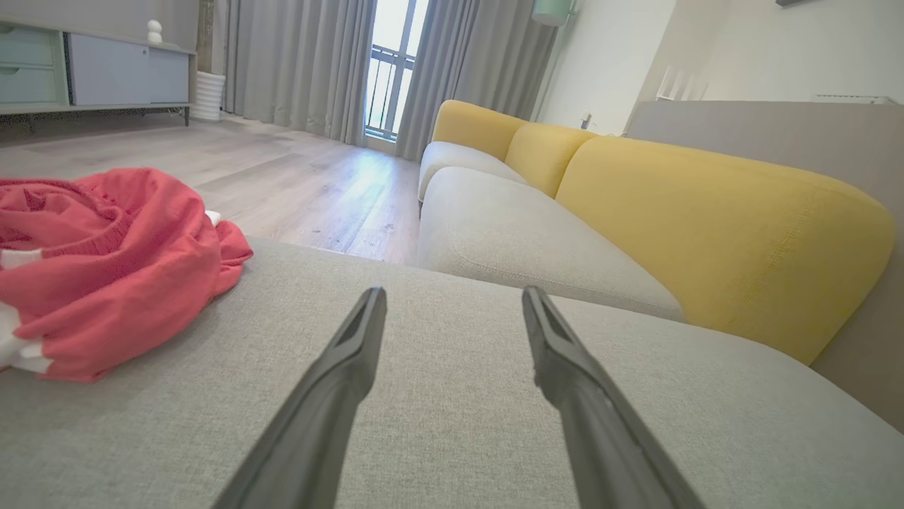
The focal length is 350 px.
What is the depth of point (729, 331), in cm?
71.7
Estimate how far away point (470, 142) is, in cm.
273.9
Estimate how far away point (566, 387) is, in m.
0.075
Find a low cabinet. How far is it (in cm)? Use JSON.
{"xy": [106, 71], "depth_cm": 164.0}
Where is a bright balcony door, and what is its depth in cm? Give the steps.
Location: (388, 71)
Opposite edges: (369, 62), (412, 71)
Size in the image = sqrt((412 - 369)^2 + (71 - 62)^2) = 44 px
True size: about 43.2 cm
Distance = focal length * true size / size in the image = 350 * 43.2 / 44 = 343.6 cm
